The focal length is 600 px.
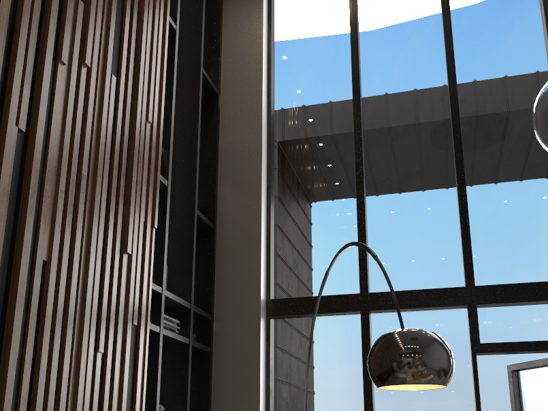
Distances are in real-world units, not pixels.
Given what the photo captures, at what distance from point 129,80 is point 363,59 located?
113 inches

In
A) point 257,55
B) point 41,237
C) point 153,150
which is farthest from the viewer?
point 257,55

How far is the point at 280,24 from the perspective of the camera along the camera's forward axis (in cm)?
634

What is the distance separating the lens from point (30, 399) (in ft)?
8.16

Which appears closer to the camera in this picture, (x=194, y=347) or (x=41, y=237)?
(x=41, y=237)

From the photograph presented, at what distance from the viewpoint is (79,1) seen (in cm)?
327

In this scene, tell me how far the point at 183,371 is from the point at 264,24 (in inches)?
138

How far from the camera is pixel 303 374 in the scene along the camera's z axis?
493cm

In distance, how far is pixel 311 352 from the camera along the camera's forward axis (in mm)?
4981

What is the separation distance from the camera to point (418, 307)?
4780 millimetres

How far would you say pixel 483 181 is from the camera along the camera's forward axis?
514cm

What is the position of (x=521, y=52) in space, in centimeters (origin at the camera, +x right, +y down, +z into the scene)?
(220, -136, 550)

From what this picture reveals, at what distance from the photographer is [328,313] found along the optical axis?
16.3 feet

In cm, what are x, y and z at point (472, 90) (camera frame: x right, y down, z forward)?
(178, -102, 549)

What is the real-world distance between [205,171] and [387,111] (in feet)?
5.82

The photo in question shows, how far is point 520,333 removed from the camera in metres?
4.59

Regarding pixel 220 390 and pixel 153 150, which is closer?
pixel 153 150

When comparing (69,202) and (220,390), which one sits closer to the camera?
(69,202)

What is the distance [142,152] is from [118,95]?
14.4 inches

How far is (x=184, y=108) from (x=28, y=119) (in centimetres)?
263

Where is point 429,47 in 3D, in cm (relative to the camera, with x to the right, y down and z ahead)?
(146, -145, 577)

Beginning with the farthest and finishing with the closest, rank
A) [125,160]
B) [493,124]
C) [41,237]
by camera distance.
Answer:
[493,124], [125,160], [41,237]

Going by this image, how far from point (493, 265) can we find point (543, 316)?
556 mm
